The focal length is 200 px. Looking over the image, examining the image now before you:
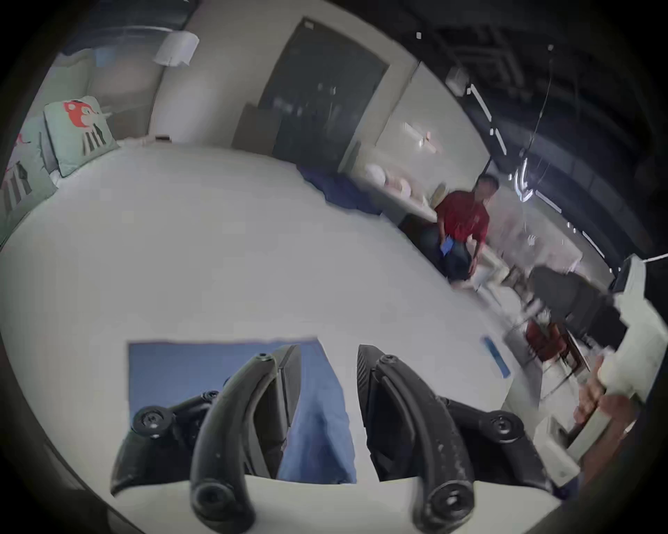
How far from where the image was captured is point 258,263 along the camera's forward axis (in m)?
0.33

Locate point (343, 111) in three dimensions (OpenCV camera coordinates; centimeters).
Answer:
(13.8, -220.5, 222.6)

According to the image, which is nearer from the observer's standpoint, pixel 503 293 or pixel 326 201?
pixel 326 201

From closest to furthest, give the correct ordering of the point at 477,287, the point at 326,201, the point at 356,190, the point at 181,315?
1. the point at 181,315
2. the point at 326,201
3. the point at 356,190
4. the point at 477,287

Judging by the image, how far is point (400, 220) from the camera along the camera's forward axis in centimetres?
193.0

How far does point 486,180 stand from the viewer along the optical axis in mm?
1213

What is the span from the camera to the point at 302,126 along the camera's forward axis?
87.07 inches

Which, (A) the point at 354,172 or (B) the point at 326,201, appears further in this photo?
(A) the point at 354,172

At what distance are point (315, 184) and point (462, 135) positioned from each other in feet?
14.30

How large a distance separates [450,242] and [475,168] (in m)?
4.26

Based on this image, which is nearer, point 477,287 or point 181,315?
point 181,315

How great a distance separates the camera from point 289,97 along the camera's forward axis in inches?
73.06

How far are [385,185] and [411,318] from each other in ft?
8.64

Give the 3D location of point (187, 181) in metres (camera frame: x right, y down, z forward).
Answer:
(-0.427, -0.249, 0.439)

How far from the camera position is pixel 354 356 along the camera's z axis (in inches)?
10.22

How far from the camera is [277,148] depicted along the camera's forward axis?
2.30 metres

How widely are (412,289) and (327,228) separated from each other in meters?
0.29

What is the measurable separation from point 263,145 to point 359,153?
1.62 m

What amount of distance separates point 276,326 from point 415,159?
3938 millimetres

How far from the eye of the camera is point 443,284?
646mm

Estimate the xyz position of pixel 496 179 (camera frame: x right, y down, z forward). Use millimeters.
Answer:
(1335, -729, 1166)

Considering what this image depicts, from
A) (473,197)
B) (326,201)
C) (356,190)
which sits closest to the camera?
(326,201)

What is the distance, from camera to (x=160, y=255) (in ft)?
0.77
